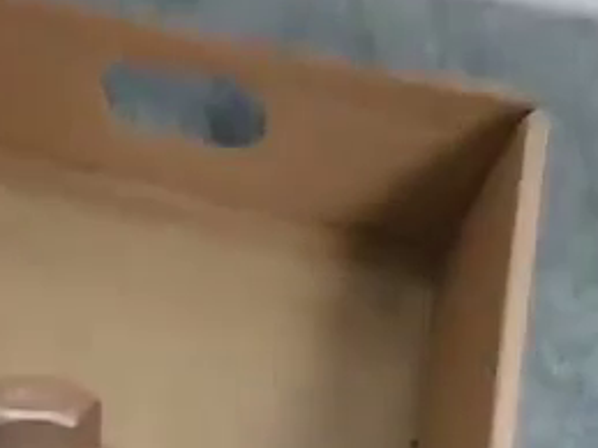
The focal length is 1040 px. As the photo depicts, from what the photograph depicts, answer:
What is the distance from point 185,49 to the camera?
278mm

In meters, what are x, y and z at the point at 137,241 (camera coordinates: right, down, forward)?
(-0.048, 0.005, 0.309)

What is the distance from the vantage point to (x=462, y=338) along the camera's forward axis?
10.49 inches

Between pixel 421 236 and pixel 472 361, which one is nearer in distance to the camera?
pixel 472 361

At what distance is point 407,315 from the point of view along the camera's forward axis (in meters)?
0.30

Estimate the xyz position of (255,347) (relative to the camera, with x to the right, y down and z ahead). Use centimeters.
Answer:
(-1.2, 3.4, 29.2)

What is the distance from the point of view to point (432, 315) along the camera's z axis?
12.06 inches

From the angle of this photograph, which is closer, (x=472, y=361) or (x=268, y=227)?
(x=472, y=361)

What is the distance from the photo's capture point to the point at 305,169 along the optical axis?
302 mm

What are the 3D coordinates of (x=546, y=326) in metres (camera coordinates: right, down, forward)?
(0.070, 0.030, 0.312)

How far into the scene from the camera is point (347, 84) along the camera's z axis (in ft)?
0.91

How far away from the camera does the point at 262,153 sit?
30.1cm

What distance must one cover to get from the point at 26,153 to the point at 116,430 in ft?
0.33

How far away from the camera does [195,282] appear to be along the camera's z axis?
303mm

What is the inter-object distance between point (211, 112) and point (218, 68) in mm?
67

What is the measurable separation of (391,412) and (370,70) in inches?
3.55

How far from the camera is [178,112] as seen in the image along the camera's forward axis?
0.35 m

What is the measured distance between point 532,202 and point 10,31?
14.4 centimetres

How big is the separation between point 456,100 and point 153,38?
3.11 inches

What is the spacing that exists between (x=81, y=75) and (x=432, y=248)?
114mm
